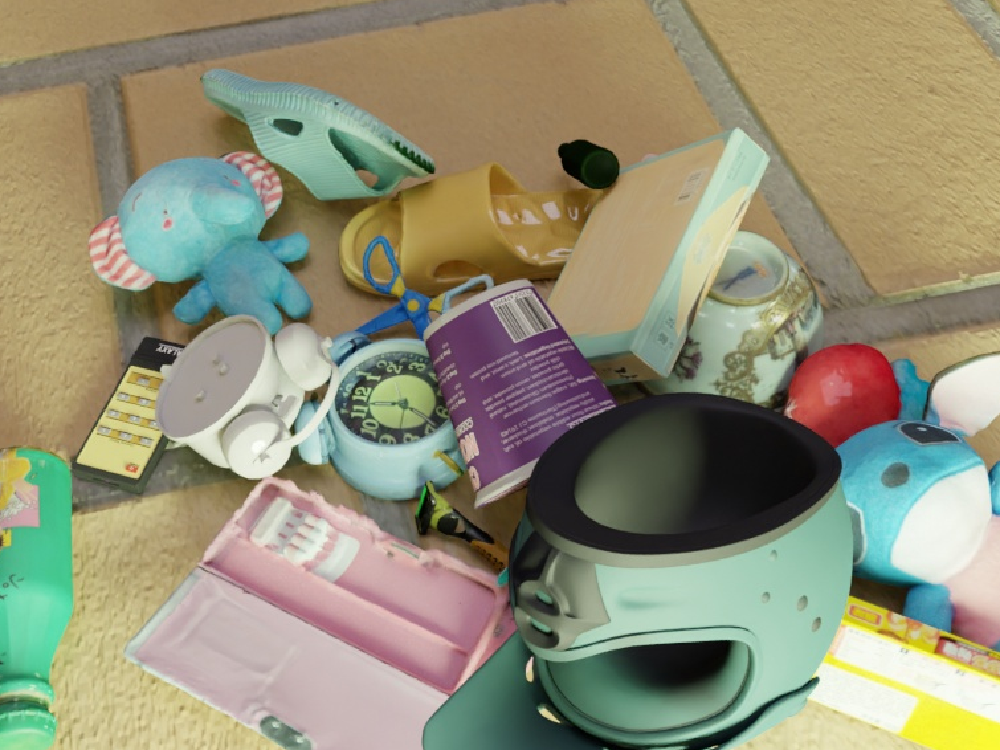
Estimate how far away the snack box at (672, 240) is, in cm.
89.5
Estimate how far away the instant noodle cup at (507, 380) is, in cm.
82.3
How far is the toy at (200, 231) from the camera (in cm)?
98.1
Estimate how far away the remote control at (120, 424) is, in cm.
93.3
